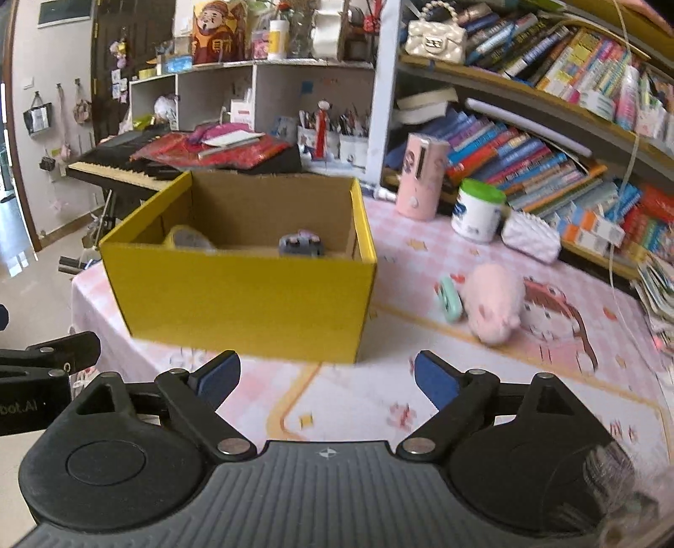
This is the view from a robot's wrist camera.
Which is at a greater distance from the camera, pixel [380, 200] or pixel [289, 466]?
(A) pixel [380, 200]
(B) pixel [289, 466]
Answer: (A)
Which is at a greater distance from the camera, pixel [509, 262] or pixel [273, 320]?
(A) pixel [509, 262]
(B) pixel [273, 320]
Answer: (A)
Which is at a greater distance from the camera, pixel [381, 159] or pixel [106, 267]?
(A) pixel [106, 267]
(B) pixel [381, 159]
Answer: (B)
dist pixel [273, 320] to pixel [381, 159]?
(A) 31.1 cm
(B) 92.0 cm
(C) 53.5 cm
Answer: (C)
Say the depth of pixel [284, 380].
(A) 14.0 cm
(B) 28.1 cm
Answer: (B)
